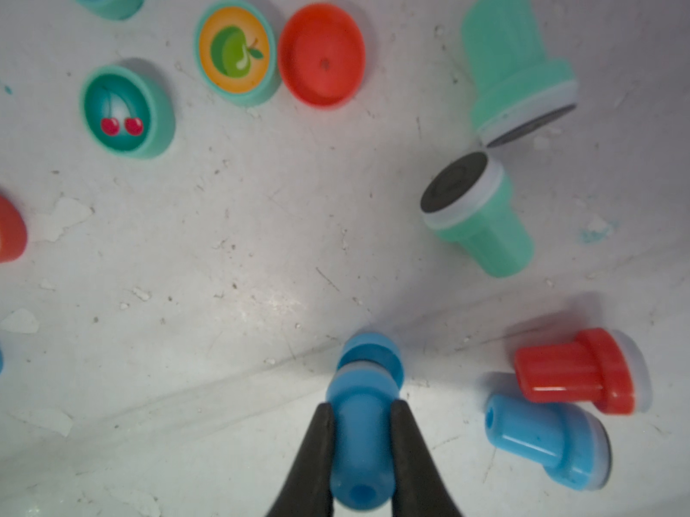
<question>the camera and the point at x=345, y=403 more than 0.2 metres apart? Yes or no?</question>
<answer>No</answer>
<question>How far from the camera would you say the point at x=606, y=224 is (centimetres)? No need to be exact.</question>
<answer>Roughly 10 centimetres.</answer>
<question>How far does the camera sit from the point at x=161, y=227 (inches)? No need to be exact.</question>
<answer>Somewhere near 4 inches.</answer>
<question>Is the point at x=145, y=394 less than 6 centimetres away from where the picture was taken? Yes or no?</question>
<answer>No</answer>
